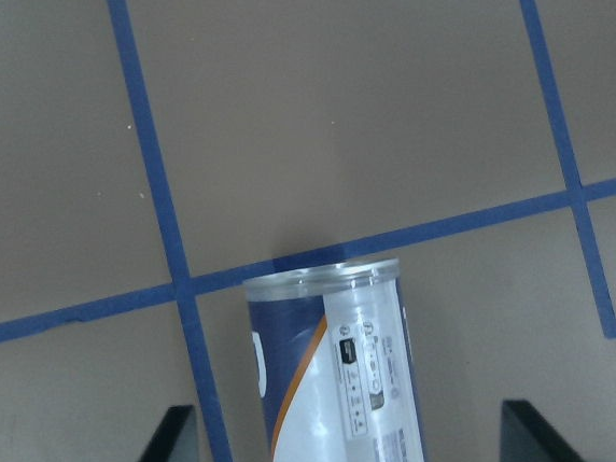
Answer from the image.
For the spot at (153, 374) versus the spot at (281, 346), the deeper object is the spot at (153, 374).
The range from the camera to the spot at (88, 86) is 27.5 cm.
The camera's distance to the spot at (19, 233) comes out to 26.5 cm.
